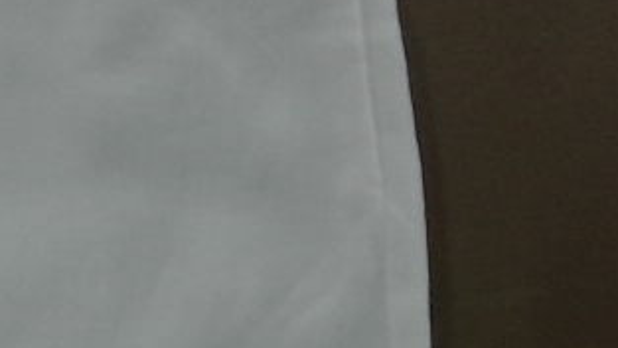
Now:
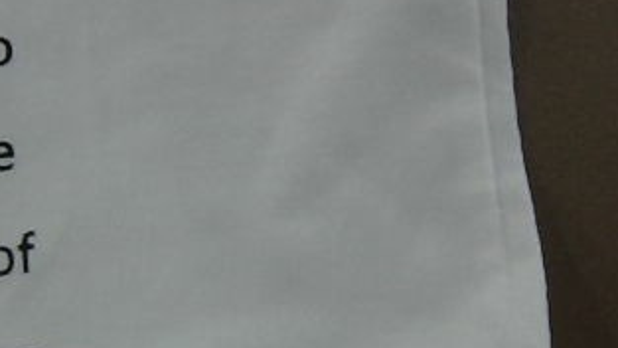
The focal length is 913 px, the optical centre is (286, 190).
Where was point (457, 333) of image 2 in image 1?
[312, 214]
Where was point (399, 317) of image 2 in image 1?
[243, 194]
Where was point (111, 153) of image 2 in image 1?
out of view
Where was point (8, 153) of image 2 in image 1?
out of view
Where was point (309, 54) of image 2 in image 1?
out of view
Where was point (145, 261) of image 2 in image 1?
out of view
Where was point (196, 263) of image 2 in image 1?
out of view
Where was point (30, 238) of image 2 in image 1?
out of view
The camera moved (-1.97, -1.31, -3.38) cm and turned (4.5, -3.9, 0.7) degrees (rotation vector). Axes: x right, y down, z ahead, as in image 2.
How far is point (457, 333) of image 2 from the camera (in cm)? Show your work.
Match in image 1: (312, 214)
Lens distortion: small
Without the rotation = (312, 214) rotated by (-4.5, 3.9, -0.7) degrees = (375, 286)
Parallax in x = 375 - 457 = -82 px
Pixels from centre = 375 - 286 = 89 px
Depth = (focal length * move right - pixels from centre * move ahead) / parallax = (913 * (-1.97) - 89 * (-3.38)) / (-82) = (-1798.61 - (-300.82)) / (-82) = -1497.79 / (-82) = 18.3 cm
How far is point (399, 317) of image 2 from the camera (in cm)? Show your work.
Match in image 1: (243, 194)
Lens distortion: small
Without the rotation = (243, 194) rotated by (-4.5, 3.9, -0.7) degrees = (306, 266)
Parallax in x = 306 - 399 = -93 px
Pixels from centre = 306 - 286 = 20 px
Depth = (focal length * move right - pixels from centre * move ahead) / parallax = (913 * (-1.97) - 20 * (-3.38)) / (-93) = (-1798.61 - (-67.6)) / (-93) = -1731.01 / (-93) = 18.6 cm
